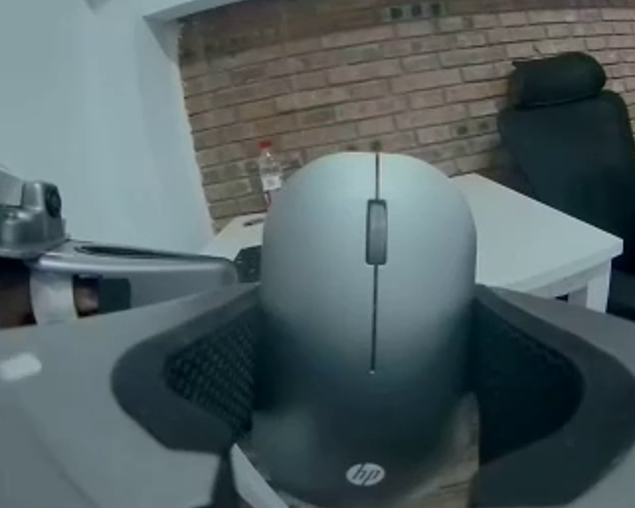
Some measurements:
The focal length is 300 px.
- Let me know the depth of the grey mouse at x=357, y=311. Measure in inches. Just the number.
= 3.1
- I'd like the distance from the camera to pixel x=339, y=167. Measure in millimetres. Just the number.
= 82
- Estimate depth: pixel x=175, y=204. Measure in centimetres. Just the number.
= 88.7
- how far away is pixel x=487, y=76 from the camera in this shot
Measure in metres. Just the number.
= 0.739
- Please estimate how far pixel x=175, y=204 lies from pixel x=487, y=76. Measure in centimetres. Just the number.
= 107.8
